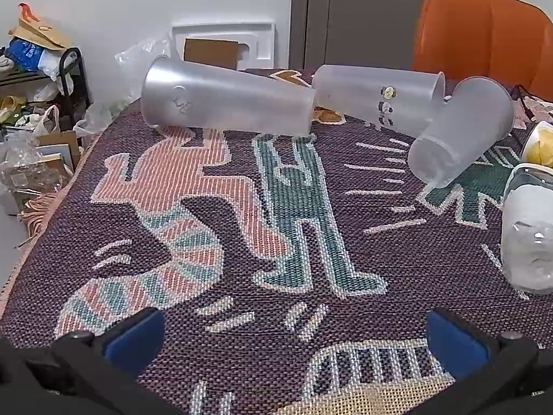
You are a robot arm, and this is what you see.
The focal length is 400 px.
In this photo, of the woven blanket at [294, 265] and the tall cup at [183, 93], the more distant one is the tall cup.
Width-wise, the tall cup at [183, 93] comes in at 6.4 cm.
